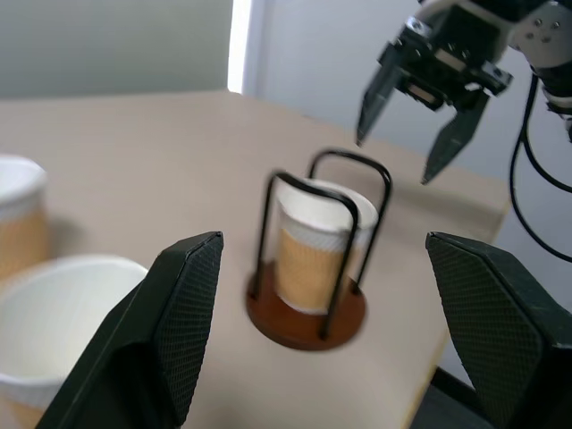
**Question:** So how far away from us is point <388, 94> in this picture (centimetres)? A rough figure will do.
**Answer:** About 23 centimetres.

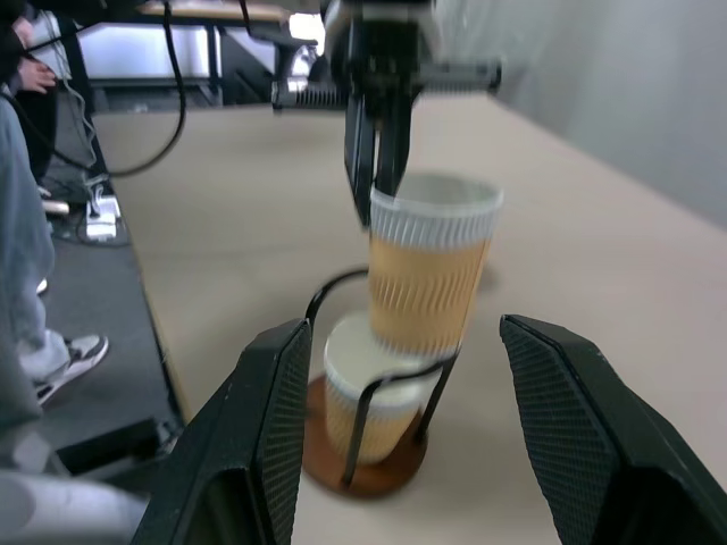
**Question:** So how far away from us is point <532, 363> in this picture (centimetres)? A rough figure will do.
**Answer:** About 9 centimetres.

